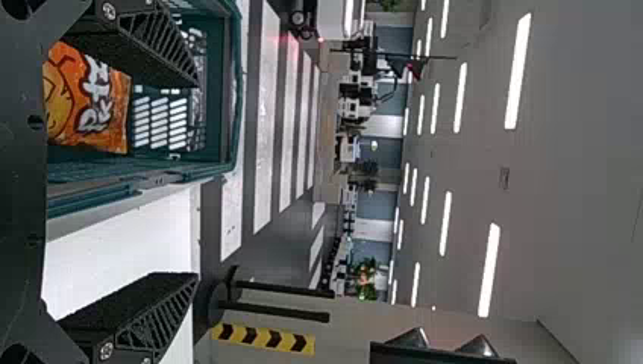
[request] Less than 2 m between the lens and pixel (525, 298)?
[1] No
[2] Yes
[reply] 1
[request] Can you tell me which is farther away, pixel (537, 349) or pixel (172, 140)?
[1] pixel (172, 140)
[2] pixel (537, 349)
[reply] 2
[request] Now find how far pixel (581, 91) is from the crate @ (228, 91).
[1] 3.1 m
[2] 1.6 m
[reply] 1
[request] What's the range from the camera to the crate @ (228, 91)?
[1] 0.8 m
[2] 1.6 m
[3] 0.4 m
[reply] 3
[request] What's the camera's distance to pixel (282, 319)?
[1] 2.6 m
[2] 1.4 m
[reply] 1
